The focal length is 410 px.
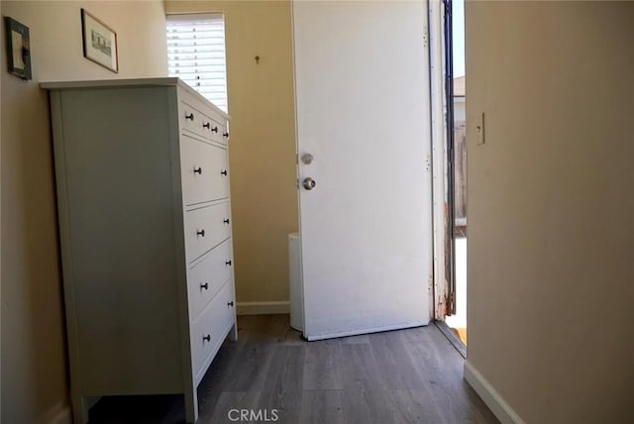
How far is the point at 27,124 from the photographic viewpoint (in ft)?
4.57

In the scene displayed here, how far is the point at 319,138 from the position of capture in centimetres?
233

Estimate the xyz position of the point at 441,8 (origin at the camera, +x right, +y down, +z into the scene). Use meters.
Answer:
(0.71, -1.17, 2.38)

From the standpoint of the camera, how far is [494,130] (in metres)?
1.53

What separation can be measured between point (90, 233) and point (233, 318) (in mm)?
1064

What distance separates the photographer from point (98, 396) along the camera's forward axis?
5.32 feet

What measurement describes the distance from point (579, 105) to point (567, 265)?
415 millimetres

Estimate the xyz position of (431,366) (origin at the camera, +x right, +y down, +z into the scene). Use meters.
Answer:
(0.56, 0.75, 2.01)

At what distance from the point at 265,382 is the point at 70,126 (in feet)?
4.40

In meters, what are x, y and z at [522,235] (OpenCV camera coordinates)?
(0.67, 0.08, 1.35)

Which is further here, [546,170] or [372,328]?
[372,328]

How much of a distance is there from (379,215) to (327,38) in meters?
1.04

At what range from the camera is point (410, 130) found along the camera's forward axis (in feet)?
7.93

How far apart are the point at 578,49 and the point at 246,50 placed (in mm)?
2199

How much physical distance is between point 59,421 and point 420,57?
7.99ft

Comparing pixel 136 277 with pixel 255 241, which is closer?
pixel 136 277

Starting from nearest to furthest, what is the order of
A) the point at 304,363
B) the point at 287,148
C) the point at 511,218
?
the point at 511,218 < the point at 304,363 < the point at 287,148

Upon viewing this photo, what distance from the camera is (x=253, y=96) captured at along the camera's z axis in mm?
2812

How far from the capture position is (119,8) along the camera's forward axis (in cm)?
209

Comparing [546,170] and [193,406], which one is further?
[193,406]

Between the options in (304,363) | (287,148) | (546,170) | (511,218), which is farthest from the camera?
(287,148)

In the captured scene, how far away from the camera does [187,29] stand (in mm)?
2857

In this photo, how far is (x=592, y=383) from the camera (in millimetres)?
1027
